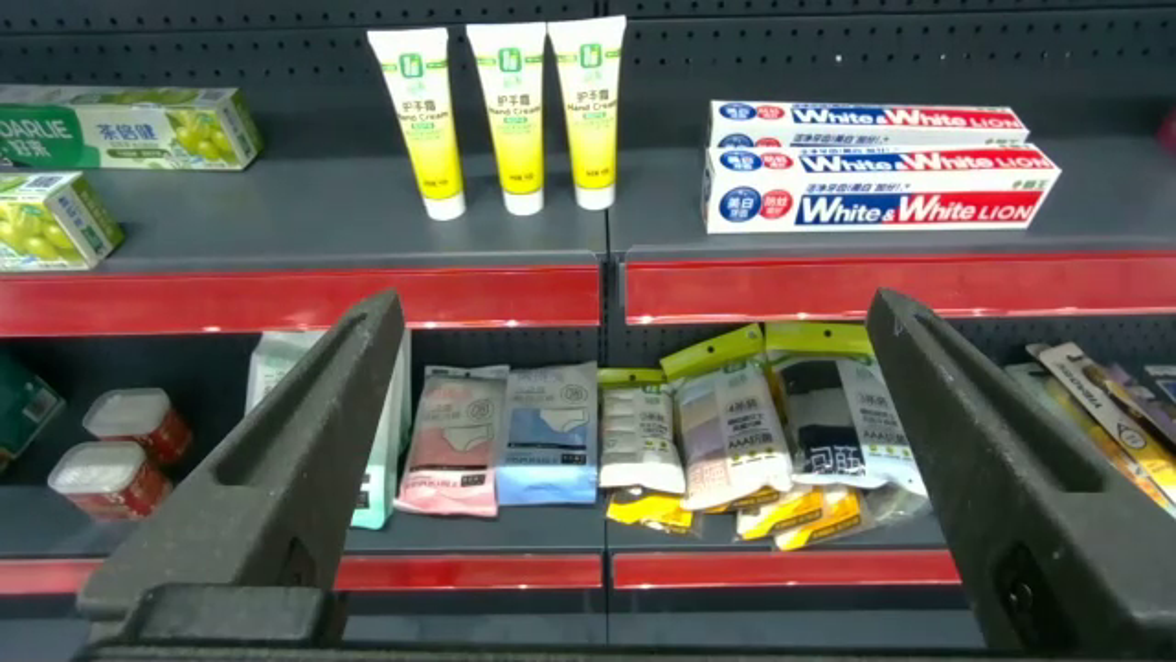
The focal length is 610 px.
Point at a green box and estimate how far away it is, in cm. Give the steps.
Position in the image: (70, 127)
Endpoints: (129, 167), (130, 88)
Size in the image = √((130 - 129)² + (167 - 88)²) = 79 px
Real size ≈ 6.1 cm
Depth = focal length × real size / size in the image = 610 × 6.1 / 79 = 47.1 cm
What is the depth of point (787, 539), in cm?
65.9
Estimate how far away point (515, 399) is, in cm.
77.9
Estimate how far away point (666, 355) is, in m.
0.854
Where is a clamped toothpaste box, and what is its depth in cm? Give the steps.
Position in the image: (791, 190)
Endpoints: (702, 190), (1049, 188)
Size in the image = √((1049 - 702)² + (190 - 188)²) = 347 px
Real size ≈ 21.9 cm
Depth = focal length × real size / size in the image = 610 × 21.9 / 347 = 38.5 cm
